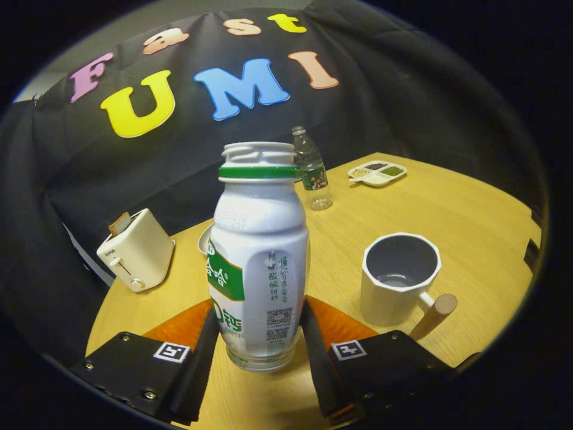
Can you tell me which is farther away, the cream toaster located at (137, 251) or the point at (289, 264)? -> The cream toaster located at (137, 251)
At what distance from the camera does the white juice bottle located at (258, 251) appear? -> 0.079m
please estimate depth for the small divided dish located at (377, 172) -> 0.534m
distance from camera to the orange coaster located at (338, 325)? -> 0.093m
